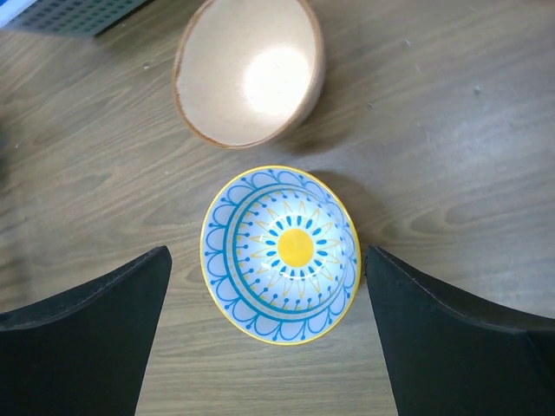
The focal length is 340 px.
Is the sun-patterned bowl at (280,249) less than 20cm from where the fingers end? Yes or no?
yes
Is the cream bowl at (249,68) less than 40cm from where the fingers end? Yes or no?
yes
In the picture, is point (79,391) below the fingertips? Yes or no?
yes
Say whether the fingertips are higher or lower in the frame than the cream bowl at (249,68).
lower
